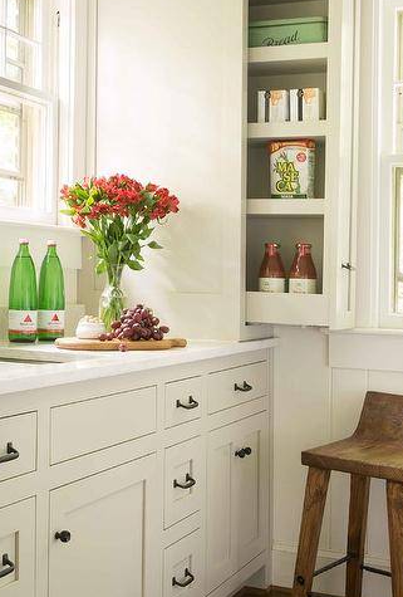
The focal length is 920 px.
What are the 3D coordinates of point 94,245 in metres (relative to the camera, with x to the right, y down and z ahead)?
(-0.39, -0.19, 3.38)

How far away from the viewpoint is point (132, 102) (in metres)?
3.34

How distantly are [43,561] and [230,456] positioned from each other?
1137 mm

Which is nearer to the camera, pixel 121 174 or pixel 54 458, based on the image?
pixel 54 458

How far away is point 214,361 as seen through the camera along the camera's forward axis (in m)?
2.92

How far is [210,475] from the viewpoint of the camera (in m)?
2.92

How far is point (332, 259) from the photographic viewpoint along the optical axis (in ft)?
10.4

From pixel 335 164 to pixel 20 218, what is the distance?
109 cm

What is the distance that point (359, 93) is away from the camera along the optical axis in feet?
11.1

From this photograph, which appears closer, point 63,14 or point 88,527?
point 88,527

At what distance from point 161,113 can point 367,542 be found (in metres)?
1.72

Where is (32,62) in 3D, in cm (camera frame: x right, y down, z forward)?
(-60, -84, 323)

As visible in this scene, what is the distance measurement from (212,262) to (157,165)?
0.41 meters

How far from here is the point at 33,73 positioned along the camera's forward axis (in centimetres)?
324

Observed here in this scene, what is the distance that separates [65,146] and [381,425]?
1.50 m

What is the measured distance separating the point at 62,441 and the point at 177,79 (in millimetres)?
1635

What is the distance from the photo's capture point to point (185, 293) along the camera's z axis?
3.26m

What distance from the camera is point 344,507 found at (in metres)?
3.42

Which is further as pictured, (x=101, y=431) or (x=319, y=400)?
(x=319, y=400)

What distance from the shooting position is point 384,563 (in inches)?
132

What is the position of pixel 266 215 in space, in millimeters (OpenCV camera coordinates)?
(232, -295, 3281)
